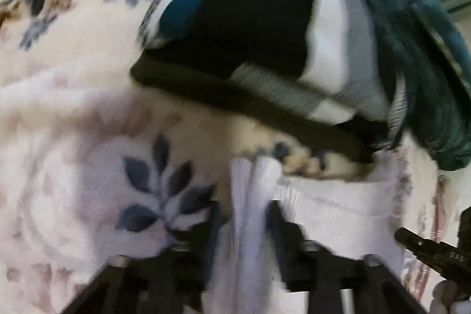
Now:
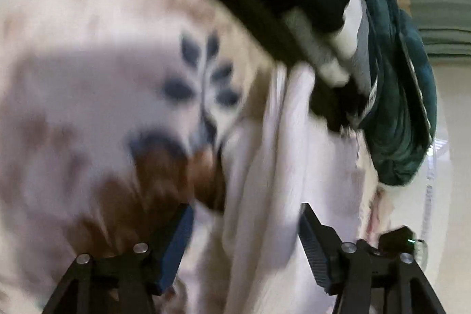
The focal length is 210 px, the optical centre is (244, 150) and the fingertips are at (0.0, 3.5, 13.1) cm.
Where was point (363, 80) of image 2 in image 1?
[371, 106]
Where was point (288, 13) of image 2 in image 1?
[236, 70]
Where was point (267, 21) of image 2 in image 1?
[222, 85]
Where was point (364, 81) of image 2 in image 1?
[374, 106]
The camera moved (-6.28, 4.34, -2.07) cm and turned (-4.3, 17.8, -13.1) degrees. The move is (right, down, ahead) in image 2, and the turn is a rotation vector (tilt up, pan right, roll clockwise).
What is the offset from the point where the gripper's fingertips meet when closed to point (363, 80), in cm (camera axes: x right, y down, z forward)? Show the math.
Same point in image 1: (371, 106)
Lens distortion: too large to triangulate
Estimated depth ~ 18.4 cm
Right of the camera ~ 12.4 cm
Down from the camera ~ -7.3 cm
Offset = (right, down, depth) - fingertips = (12.4, -7.3, 18.4) - (0.0, 3.5, 13.1) = (12.4, -10.8, 5.3) cm
If I closed now, would that point be between the fingertips? no
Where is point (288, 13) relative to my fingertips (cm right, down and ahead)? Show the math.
Same point in image 1: (236, 70)
Lens distortion: too large to triangulate
Estimated depth ~ 13.5 cm
Right of the camera ~ 3.4 cm
Down from the camera ~ -10.6 cm
Offset = (right, down, depth) - fingertips = (3.4, -10.6, 13.5) - (0.0, 3.5, 13.1) = (3.4, -14.1, 0.4) cm
If I closed now, would that point be between the fingertips? no
